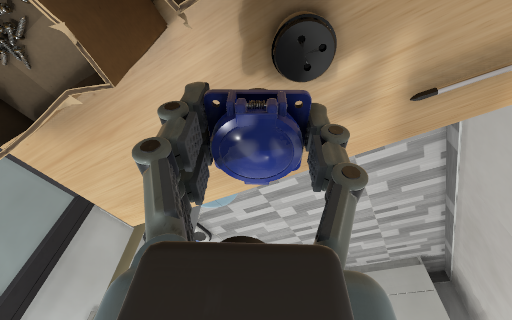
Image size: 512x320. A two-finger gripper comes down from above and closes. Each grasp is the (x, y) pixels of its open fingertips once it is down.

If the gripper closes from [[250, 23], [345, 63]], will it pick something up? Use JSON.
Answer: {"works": true}

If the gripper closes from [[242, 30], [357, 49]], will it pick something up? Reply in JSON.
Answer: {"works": true}

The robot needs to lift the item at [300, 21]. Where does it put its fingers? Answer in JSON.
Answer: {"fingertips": [[259, 61], [348, 20]]}

